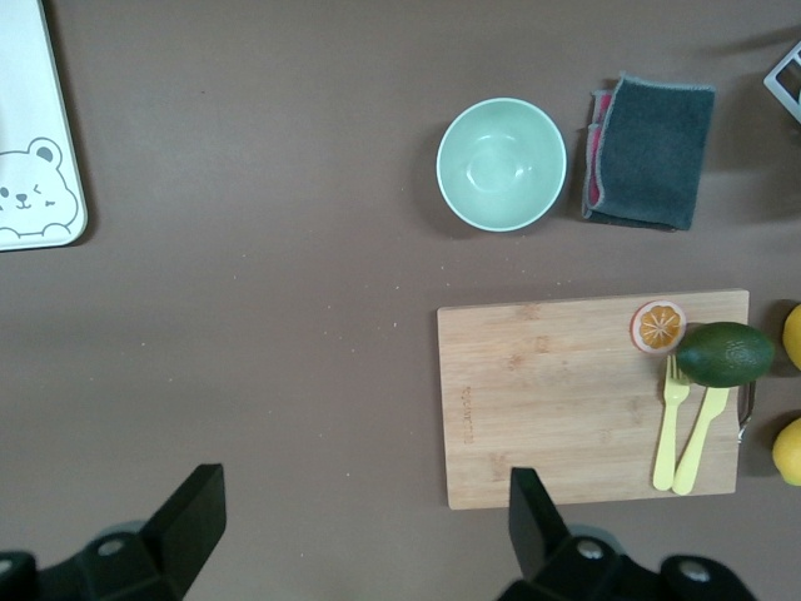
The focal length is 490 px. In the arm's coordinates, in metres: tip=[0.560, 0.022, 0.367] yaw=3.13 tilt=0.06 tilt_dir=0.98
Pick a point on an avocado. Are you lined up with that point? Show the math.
Avocado: at (724, 353)
Spot straight below the gripper: (401, 301)
Error right in the picture ≈ 0.309 m
Error up in the picture ≈ -0.043 m
Picture right, in the arm's axes = (cos(yaw), sin(yaw)) = (cos(3.13), sin(3.13)) = (-1.000, 0.012)
Picture up, in the arm's axes = (-sin(yaw), cos(yaw)) = (-0.012, -1.000)
Move = error right * picture right + error up * picture up = 0.309 * (-1.000, 0.012) + (-0.043) * (-0.012, -1.000) = (-0.308, 0.047) m
Target = tip + move = (0.560, 0.022) + (-0.308, 0.047) = (0.252, 0.069) m
Length of the move = sqrt((-0.308)^2 + 0.047^2) = 0.312 m
Lined up (within 0.02 m)? 0.312 >= 0.02, so no
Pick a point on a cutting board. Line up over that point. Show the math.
Cutting board: at (552, 393)
Spot straight below the gripper: (401, 301)
Error right in the picture ≈ 0.164 m
Error up in the picture ≈ -0.102 m
Picture right, in the arm's axes = (cos(yaw), sin(yaw)) = (cos(3.13), sin(3.13)) = (-1.000, 0.012)
Picture up, in the arm's axes = (-sin(yaw), cos(yaw)) = (-0.012, -1.000)
Move = error right * picture right + error up * picture up = 0.164 * (-1.000, 0.012) + (-0.102) * (-0.012, -1.000) = (-0.163, 0.104) m
Target = tip + move = (0.560, 0.022) + (-0.163, 0.104) = (0.397, 0.126) m
Length of the move = sqrt((-0.163)^2 + 0.104^2) = 0.193 m
Lined up to begin with (within 0.02 m)? 0.193 >= 0.02, so no
